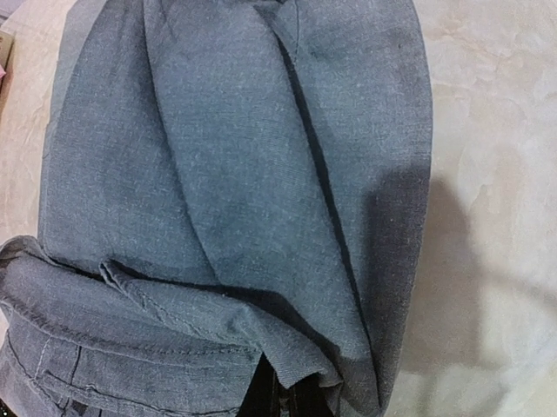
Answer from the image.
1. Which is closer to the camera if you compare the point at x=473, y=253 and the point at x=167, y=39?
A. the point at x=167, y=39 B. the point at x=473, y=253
B
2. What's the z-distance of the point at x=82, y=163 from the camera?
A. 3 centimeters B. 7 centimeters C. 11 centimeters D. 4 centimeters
C
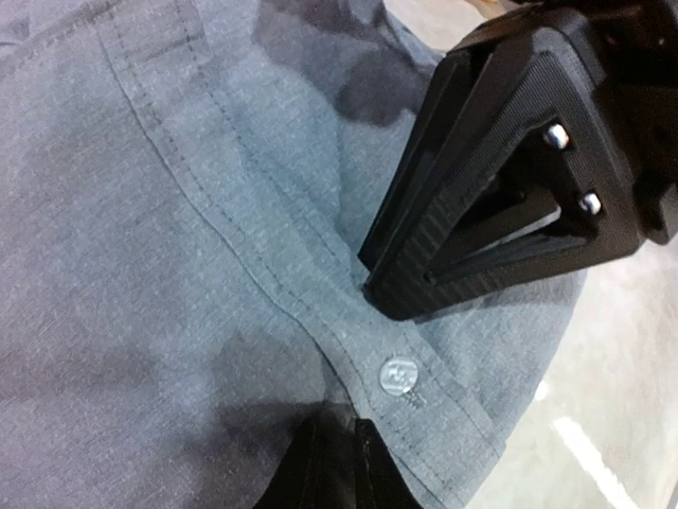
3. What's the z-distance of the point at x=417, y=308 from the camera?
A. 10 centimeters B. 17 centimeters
A
